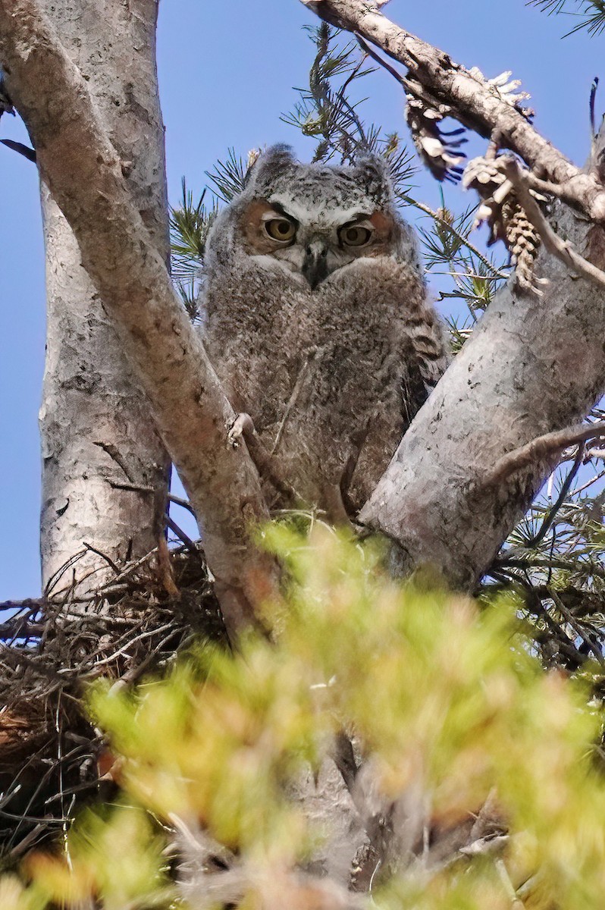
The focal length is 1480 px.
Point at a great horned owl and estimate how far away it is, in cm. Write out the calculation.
Pixel: (321, 323)
Opposite edges: (288, 149), (343, 517)
Size in the image = √((343 − 288)² + (517 − 149)²) = 372 px
Actual size ≈ 35.0 cm
Depth = focal length × actual size / size in the image = 1480 × 35.0 / 372 = 139.2 cm
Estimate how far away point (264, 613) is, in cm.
104.7
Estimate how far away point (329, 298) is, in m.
1.388
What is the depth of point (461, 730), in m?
0.831
